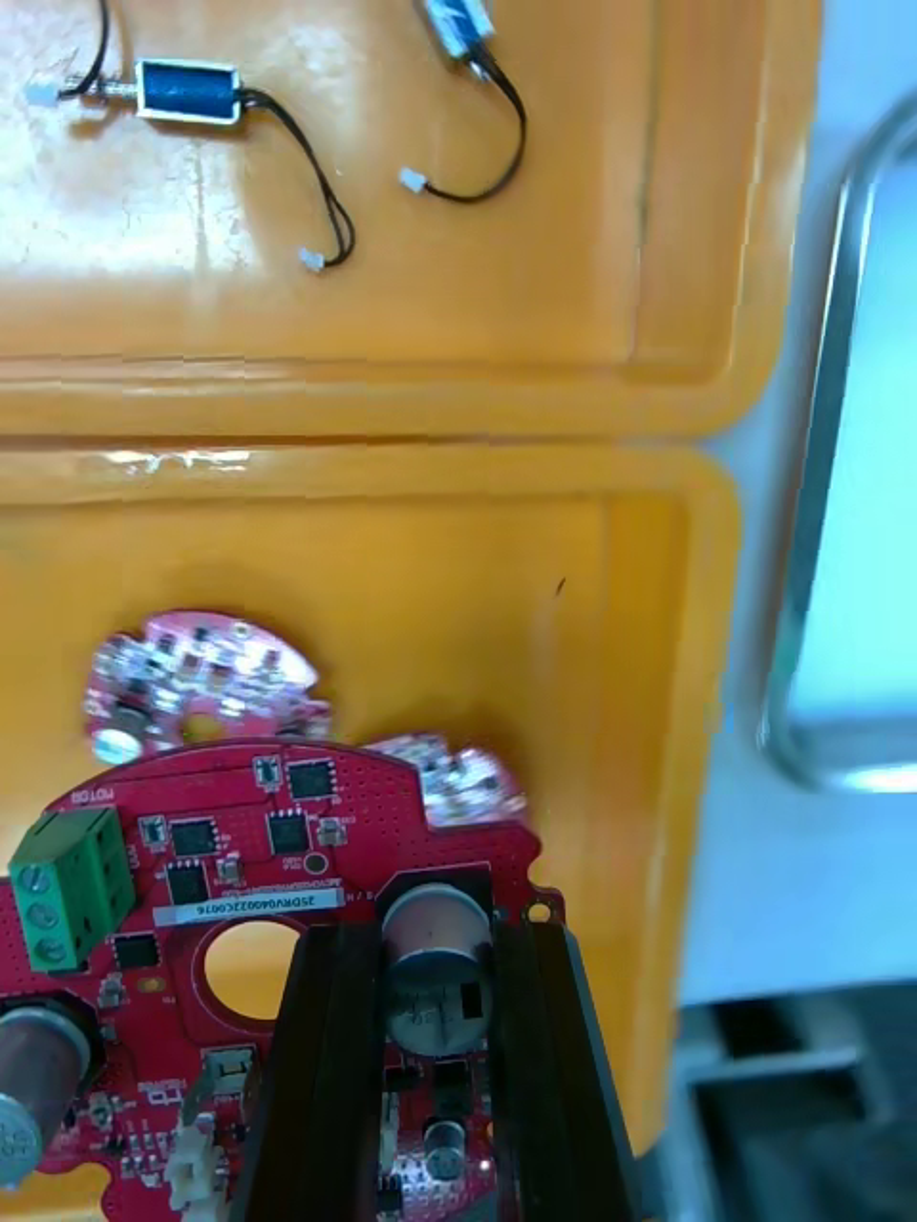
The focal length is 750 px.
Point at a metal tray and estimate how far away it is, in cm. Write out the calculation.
Pixel: (854, 739)
Opposite edges: (837, 214), (837, 787)
Size in the image = 787 - 214 = 573 px
Physical size ≈ 22.4 cm
Depth = focal length * physical size / size in the image = 750 * 22.4 / 573 = 29.3 cm
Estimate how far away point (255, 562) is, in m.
0.284
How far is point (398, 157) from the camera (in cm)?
25.0
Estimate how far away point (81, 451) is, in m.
0.205
